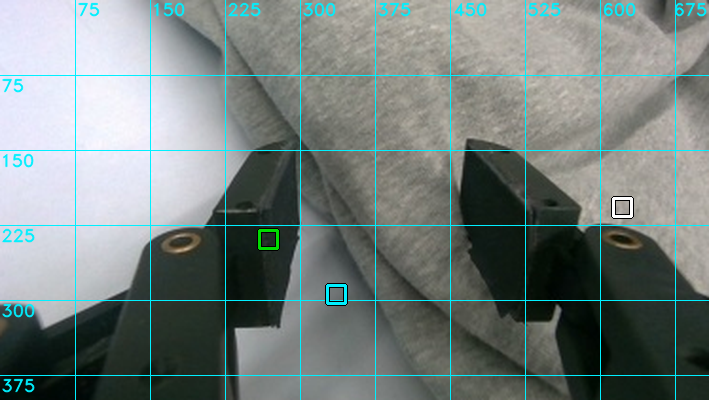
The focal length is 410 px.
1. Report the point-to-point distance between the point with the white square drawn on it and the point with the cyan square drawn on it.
4.0 inches.
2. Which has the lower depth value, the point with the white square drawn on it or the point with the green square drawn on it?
The point with the green square drawn on it.
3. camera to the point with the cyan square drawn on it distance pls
4.6 inches.
